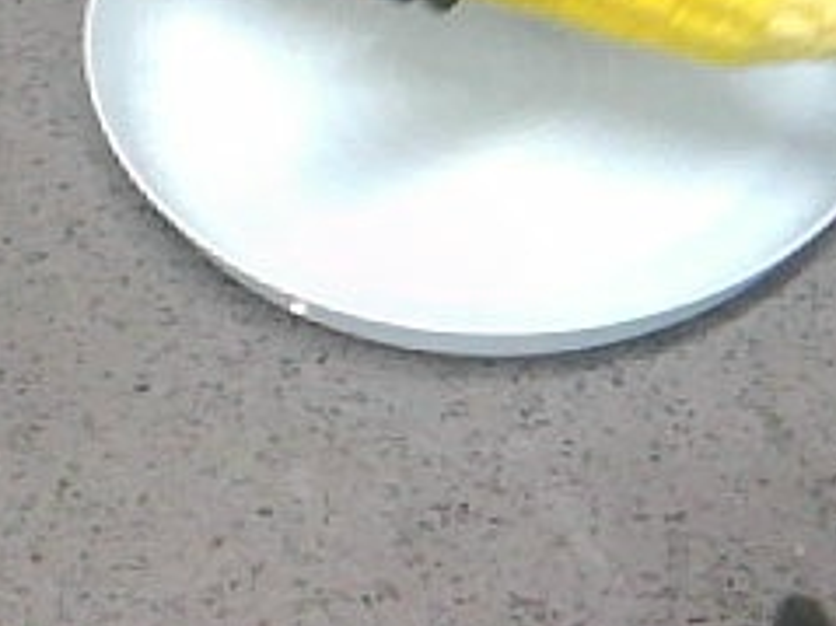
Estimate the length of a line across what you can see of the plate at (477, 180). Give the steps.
True span: about 15.8 cm
Edges: (90, 71), (807, 244)
Span in the image = sqrt((807 - 90)^2 + (244 - 71)^2) = 738 px
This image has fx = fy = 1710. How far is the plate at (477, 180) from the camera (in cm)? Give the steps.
Distance from the camera = focal length * true span / span in the image = 1710 * 15.8 / 738 = 36.6 cm
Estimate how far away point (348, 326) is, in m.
0.345
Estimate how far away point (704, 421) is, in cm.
34.1
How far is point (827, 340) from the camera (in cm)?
35.2
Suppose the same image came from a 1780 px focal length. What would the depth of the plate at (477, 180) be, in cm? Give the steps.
Distance from the camera = focal length * true span / span in the image = 1780 * 15.8 / 738 = 38.1 cm
